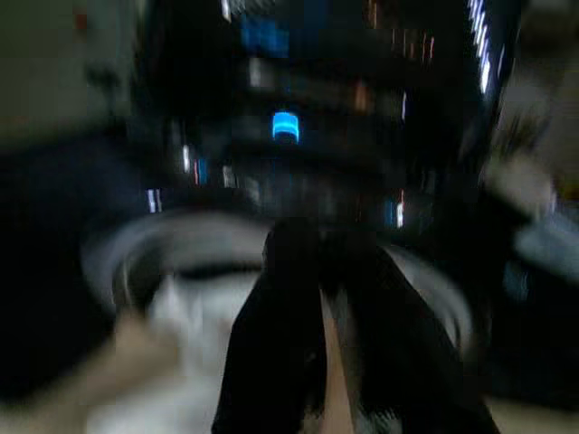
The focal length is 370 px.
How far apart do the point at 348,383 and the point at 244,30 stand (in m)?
0.43

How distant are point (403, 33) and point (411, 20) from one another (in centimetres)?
1.5

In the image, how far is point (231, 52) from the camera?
432mm

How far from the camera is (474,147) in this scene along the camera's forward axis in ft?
1.50

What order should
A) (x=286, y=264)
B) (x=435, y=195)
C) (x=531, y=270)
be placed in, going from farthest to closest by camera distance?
1. (x=435, y=195)
2. (x=531, y=270)
3. (x=286, y=264)

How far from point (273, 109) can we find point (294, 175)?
0.09 m

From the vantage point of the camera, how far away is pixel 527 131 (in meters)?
0.86

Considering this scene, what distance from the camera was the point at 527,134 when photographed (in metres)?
0.86

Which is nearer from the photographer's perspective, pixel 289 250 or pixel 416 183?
pixel 289 250

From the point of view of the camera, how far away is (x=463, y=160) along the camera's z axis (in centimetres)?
46.2

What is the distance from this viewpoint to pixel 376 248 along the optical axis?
0.270 ft

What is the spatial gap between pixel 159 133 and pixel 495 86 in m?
0.42

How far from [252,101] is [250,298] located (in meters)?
0.42

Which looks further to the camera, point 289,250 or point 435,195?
point 435,195

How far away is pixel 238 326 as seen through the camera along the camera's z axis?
0.214ft

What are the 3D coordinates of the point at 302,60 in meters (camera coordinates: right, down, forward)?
(0.014, -0.181, 0.432)

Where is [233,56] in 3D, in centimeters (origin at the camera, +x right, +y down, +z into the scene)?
(-6.8, -18.6, 43.4)

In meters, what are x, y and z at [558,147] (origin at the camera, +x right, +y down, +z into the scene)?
(0.654, -0.158, 0.890)

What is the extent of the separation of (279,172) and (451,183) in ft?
0.74

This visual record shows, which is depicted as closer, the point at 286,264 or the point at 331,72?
the point at 286,264

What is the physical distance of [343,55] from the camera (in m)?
0.43

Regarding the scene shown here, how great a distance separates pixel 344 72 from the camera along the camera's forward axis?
17.23 inches

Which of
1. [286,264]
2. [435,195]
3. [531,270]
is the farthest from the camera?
[435,195]
